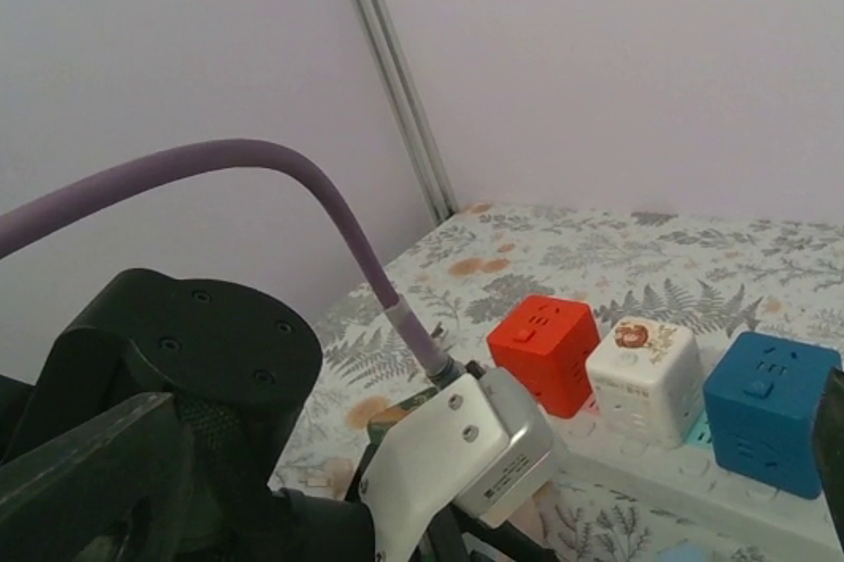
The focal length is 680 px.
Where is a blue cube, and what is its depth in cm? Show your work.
Position in the image: (768, 378)
Opposite edges: (756, 478), (777, 339)
Span in pixels = sqrt((777 - 756)**2 + (478 - 339)**2) = 141 px
True span ~ 7.9 cm
Depth = focal length * true span / span in pixels = 680 * 7.9 / 141 = 38.1 cm
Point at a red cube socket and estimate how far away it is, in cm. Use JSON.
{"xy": [542, 338], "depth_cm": 47.2}
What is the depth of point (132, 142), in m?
0.693
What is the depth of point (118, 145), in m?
0.682
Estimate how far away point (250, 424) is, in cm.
18.7
